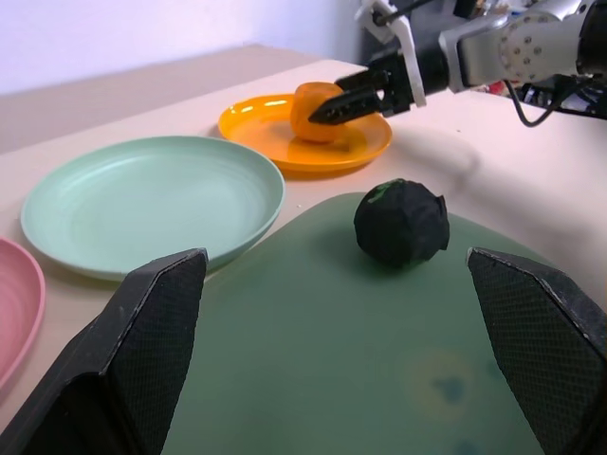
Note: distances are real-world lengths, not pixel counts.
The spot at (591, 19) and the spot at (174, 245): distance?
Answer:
35 cm.
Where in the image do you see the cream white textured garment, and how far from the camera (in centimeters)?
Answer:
Not in view.
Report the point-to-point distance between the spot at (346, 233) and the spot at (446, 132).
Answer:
27 cm.
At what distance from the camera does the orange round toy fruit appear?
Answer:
39 cm.
